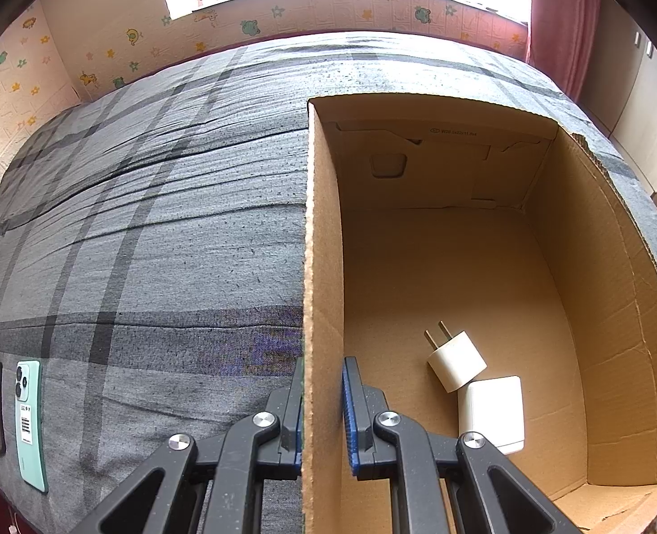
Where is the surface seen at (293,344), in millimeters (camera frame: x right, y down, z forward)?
(-25, 54, 188)

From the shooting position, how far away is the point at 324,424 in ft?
0.246

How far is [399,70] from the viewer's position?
440mm

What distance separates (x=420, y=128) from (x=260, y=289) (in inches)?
6.96

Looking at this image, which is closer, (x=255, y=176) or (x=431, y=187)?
(x=431, y=187)

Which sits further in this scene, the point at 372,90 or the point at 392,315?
the point at 372,90

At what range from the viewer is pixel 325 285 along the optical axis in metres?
0.104

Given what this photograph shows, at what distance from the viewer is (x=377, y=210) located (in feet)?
0.809

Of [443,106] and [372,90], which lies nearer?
[443,106]

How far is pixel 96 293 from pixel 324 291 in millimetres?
273

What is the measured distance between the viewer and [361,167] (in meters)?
0.215

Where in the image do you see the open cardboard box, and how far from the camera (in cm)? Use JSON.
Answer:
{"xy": [321, 254], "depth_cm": 10.6}

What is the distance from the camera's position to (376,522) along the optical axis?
0.118 meters

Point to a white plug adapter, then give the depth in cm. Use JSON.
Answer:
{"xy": [456, 359], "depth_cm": 14.9}

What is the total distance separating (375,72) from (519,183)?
0.372 m

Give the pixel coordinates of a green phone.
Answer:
[29, 425]

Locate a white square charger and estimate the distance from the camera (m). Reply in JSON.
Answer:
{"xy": [492, 409], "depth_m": 0.129}

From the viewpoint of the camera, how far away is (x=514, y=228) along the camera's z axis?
22.8 cm

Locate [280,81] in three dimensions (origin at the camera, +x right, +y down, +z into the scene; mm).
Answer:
(-86, -352, 432)

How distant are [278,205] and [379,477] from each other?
9.48 inches

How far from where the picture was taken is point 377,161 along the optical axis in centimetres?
21.0
